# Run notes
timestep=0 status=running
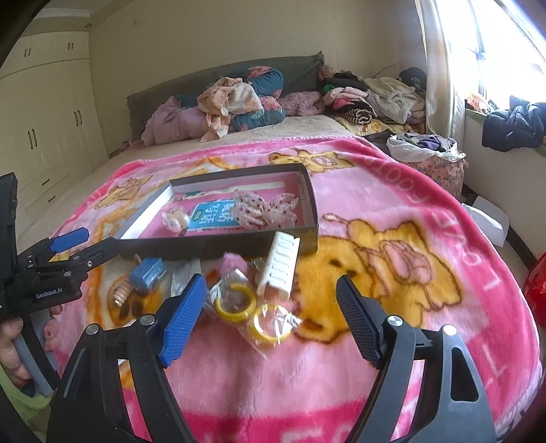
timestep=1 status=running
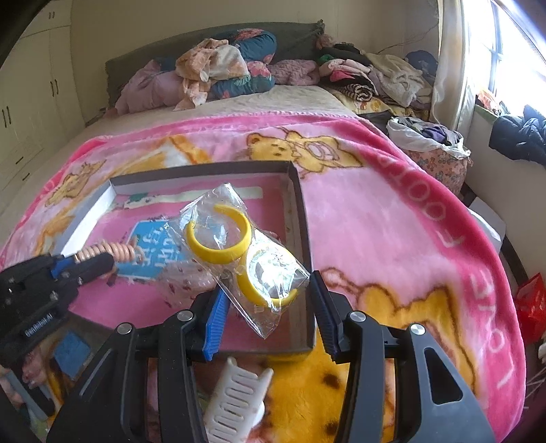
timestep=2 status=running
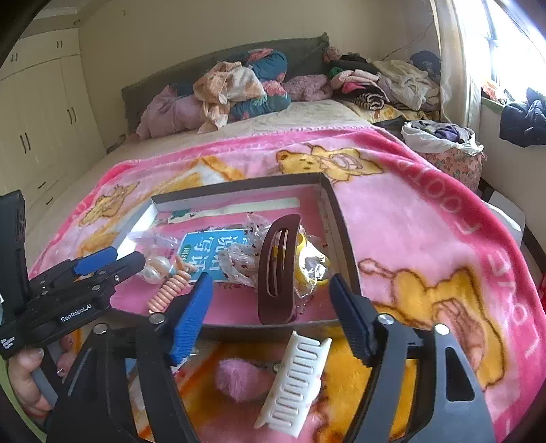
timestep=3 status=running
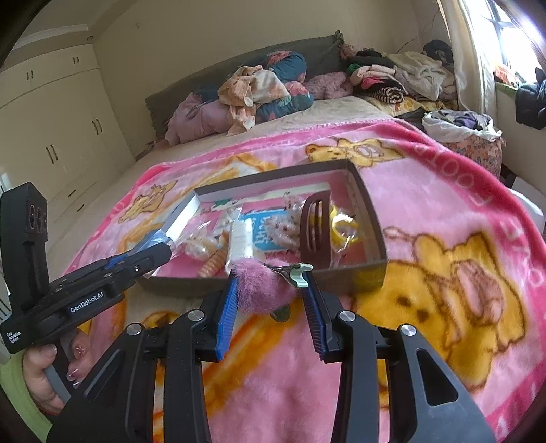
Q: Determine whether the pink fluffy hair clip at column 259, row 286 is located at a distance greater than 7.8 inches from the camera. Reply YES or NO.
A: NO.
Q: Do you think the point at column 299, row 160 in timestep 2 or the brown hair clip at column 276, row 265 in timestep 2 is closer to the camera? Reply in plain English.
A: The brown hair clip at column 276, row 265 in timestep 2 is nearer the lens.
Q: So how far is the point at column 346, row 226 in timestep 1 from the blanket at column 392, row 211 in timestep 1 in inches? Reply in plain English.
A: Approximately 3.1 inches.
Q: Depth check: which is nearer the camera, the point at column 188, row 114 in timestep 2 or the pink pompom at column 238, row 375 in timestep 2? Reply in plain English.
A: The pink pompom at column 238, row 375 in timestep 2, I think.
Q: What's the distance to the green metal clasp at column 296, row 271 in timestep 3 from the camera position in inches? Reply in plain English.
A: About 4.6 inches from the camera.
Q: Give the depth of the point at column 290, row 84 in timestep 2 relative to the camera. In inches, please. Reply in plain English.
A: Somewhere near 52.7 inches.
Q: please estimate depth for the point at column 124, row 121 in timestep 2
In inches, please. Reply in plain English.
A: Approximately 74.0 inches.
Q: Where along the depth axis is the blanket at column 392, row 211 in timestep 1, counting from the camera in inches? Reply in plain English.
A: The depth is 9.6 inches.
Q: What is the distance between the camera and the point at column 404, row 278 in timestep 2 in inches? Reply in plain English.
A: Depth: 7.0 inches.
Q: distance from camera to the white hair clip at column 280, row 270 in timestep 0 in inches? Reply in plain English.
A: Its depth is about 7.2 inches.
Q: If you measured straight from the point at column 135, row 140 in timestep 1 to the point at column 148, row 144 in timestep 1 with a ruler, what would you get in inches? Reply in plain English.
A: Approximately 3.6 inches.
